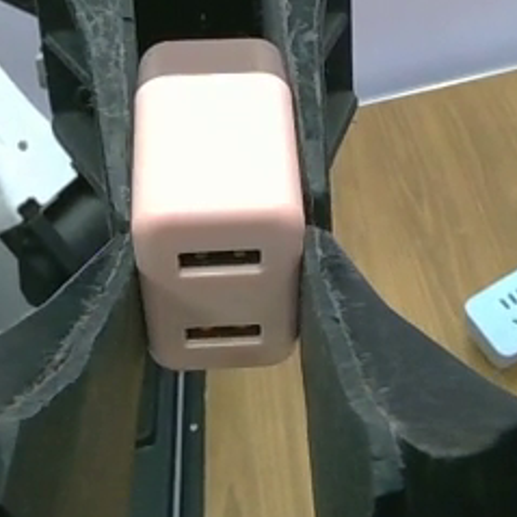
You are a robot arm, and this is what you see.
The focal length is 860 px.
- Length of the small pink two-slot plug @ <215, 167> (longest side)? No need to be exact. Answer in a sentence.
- It measures roughly 6 cm.
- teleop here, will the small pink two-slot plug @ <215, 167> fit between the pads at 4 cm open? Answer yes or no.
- Yes
